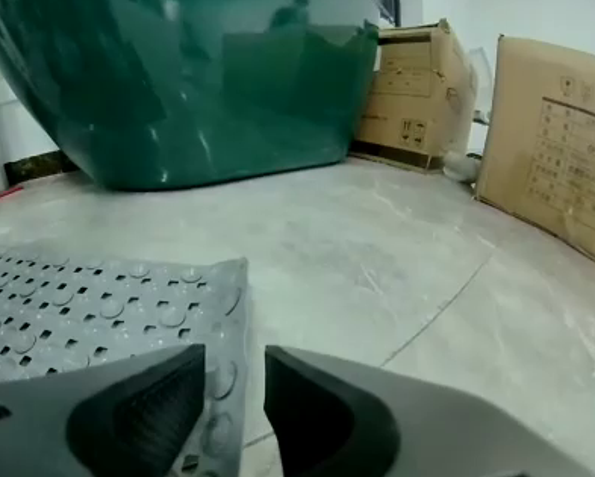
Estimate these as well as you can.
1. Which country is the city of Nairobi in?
Nairobi is in Kenya.
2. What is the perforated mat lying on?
The tiled floor
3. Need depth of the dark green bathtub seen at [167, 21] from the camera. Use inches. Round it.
9
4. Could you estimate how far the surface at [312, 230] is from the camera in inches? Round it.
14
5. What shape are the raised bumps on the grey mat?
The raised bumps are round.
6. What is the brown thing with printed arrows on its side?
A cardboard box
